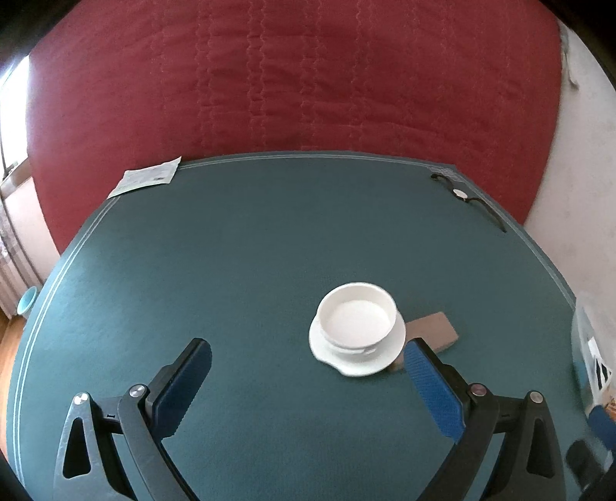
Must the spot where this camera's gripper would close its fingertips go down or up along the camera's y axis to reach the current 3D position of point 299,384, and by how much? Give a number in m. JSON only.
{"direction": "down", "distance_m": 0.035}

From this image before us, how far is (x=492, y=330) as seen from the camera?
0.17 meters

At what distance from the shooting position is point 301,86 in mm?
347

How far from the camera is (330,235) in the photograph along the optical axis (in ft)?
0.80

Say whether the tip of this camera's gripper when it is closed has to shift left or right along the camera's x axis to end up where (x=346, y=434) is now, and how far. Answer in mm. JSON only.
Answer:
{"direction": "right", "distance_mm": 22}

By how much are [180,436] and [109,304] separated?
0.466 feet

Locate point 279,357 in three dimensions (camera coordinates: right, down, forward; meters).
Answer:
(-0.020, 0.057, 0.149)

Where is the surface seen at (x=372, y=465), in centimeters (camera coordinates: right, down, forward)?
(3.6, 11.1, 9.9)

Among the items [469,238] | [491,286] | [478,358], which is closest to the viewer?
[478,358]

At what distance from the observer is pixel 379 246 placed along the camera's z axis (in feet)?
0.78

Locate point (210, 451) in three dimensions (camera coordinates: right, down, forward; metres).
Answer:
(-0.058, 0.104, 0.100)

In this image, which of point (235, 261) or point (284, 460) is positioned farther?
point (235, 261)

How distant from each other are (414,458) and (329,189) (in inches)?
12.35

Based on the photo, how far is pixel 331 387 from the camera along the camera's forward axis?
13.6 centimetres

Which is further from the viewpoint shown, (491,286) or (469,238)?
(469,238)

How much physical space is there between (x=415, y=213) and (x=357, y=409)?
255 millimetres

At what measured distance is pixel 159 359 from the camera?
13.7 centimetres

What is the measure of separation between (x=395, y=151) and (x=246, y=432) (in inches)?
21.42

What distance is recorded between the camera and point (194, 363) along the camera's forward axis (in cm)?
8.5

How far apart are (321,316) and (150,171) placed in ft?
1.44

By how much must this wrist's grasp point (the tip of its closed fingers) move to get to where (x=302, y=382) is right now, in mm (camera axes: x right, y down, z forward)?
(-4, 35, 7)

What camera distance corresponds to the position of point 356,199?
0.987ft

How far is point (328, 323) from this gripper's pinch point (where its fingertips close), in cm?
1.7

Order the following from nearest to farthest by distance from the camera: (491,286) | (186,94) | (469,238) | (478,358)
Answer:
(478,358) < (491,286) < (469,238) < (186,94)

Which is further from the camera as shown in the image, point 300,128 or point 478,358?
point 300,128

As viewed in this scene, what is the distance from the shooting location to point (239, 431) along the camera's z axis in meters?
0.11

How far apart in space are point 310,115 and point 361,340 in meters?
0.43
